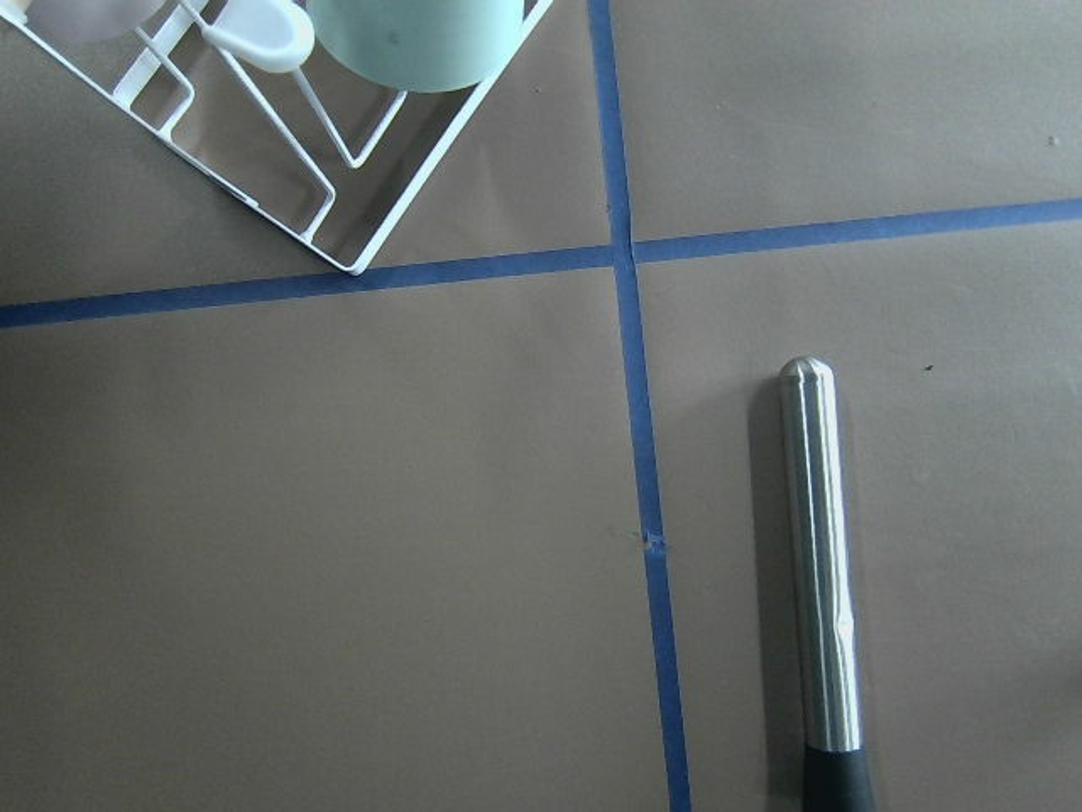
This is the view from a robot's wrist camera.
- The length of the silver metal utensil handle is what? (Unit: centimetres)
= 17.2
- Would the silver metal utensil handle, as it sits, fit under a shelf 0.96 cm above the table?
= No.
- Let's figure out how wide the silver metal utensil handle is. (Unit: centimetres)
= 2.2
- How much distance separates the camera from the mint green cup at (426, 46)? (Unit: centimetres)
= 25.1
